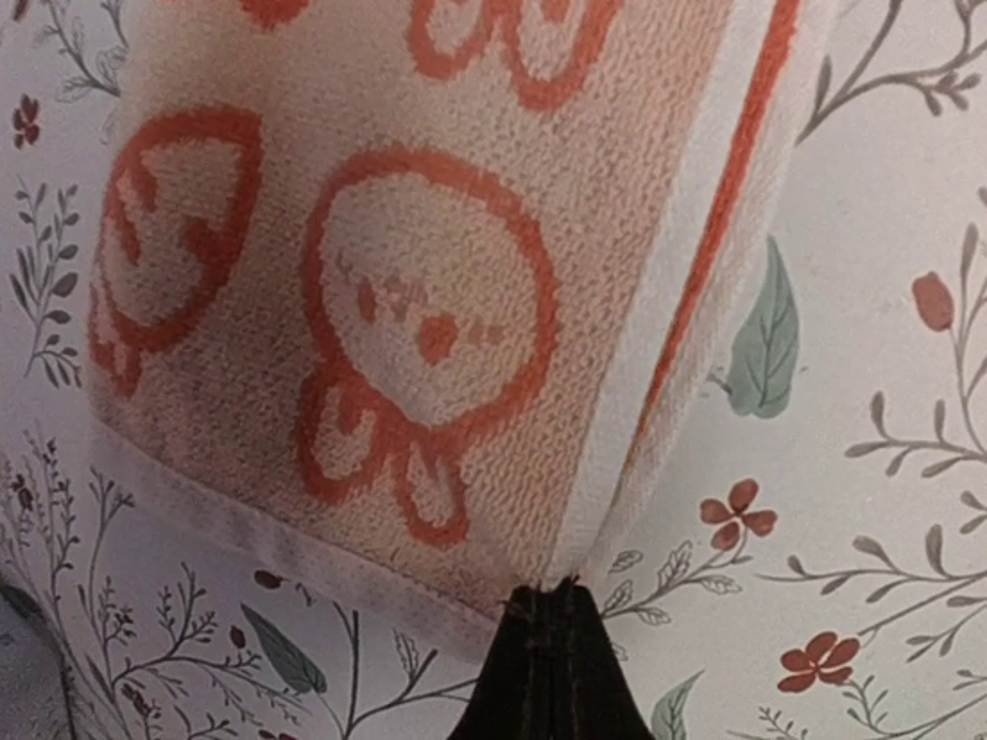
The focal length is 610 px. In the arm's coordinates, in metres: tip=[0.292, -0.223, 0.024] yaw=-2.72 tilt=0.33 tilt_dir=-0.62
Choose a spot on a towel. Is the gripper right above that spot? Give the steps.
Towel: pixel (434, 215)
Going straight down, the gripper lands at: (567, 556)
Offset right in the image ≈ -0.023 m
Offset up in the image ≈ 0.065 m
Image right, in the arm's axes = (cos(yaw), sin(yaw)) = (cos(-2.72), sin(-2.72)) = (-0.912, -0.409)
Image up, in the arm's axes = (-sin(yaw), cos(yaw)) = (0.409, -0.912)
Move = offset right × image right + offset up × image up = -0.023 × (-0.912, -0.409) + 0.065 × (0.409, -0.912) = (0.048, -0.050) m
New position = tip + move = (0.292, -0.223) + (0.048, -0.050) = (0.340, -0.273) m
Length of the move = √(0.048² + (-0.050)²) = 0.069 m
Lined up (within 0.02 m)? 0.069 ≥ 0.02, so no
